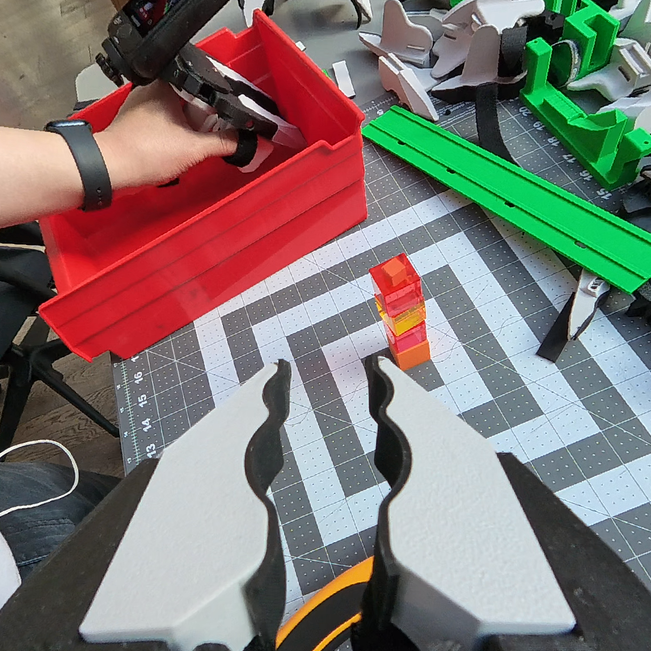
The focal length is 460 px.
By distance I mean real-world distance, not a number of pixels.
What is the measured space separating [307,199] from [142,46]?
154 mm

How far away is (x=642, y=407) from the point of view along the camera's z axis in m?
0.299

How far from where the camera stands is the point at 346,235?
451mm

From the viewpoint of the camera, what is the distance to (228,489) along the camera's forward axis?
82 millimetres

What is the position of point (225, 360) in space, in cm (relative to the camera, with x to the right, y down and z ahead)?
(-8.9, 3.5, 40.7)

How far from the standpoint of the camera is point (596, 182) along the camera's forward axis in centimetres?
41.0

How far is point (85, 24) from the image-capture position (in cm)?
291.1

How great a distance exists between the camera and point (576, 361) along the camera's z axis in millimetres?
328

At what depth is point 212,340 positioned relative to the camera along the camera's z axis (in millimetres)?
423

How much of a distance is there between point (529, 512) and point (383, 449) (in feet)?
0.116

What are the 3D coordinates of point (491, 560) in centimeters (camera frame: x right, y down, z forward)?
(2.6, 3.8, 6.6)

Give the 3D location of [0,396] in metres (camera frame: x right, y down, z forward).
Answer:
(-1.095, 0.255, 1.540)

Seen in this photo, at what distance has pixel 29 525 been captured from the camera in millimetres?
359

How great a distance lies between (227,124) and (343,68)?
212 millimetres

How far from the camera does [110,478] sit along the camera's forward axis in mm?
536
